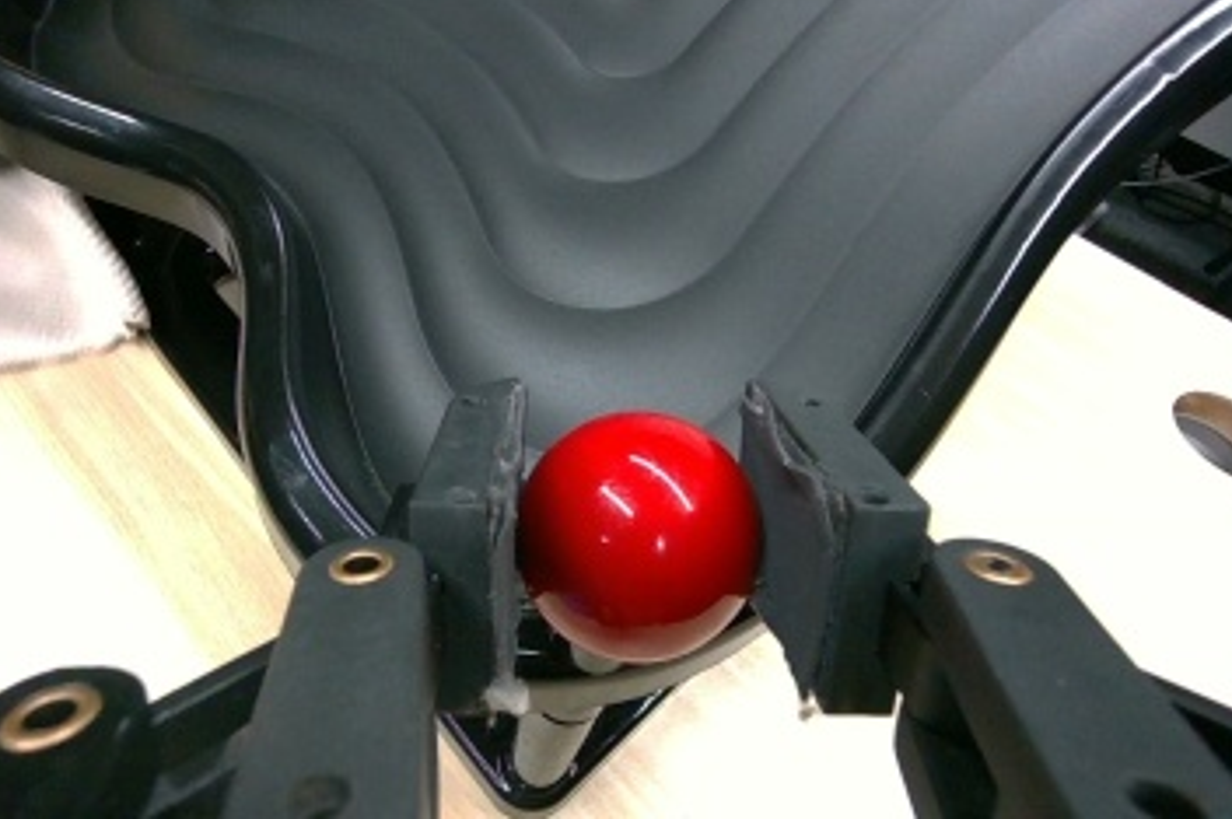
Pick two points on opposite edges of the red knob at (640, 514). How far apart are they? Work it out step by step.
Physical size ≈ 3.1 cm
Edge pixels: (640, 414), (640, 663)
Apparent size = 663 − 414 = 249 px
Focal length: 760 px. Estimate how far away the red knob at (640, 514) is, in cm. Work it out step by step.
Depth = focal length × physical size / apparent size = 760 × 3.1 / 249 = 9.5 cm
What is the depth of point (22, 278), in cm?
27.8
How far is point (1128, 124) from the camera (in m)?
0.137
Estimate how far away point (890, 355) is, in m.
0.135
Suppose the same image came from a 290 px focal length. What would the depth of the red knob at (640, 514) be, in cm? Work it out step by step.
Depth = focal length × physical size / apparent size = 290 × 3.1 / 249 = 3.6 cm
